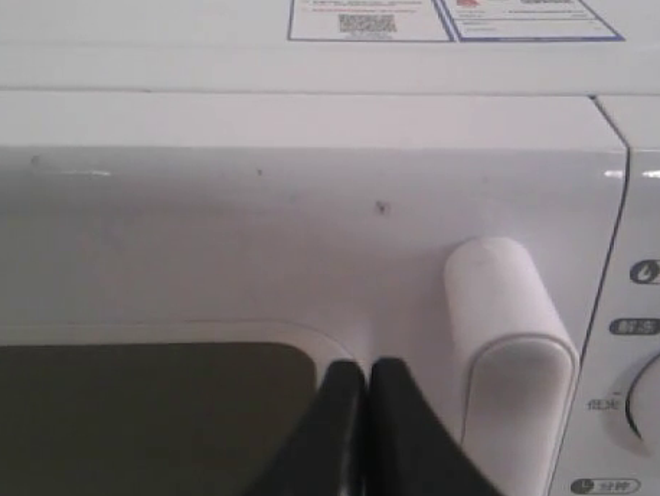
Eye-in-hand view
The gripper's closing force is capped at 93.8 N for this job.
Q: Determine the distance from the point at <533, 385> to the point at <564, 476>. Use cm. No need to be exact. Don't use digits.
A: Eight centimetres
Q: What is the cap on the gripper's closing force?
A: 93.8 N
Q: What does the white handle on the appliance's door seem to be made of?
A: Plastic
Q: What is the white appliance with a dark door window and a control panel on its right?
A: It is a microwave oven.
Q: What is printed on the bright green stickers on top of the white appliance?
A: The stickers are mostly white, not green; one has a QR code.
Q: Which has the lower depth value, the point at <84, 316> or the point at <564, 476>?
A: The point at <84, 316>
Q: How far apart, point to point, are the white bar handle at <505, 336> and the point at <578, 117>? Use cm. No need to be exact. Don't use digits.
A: Six centimetres
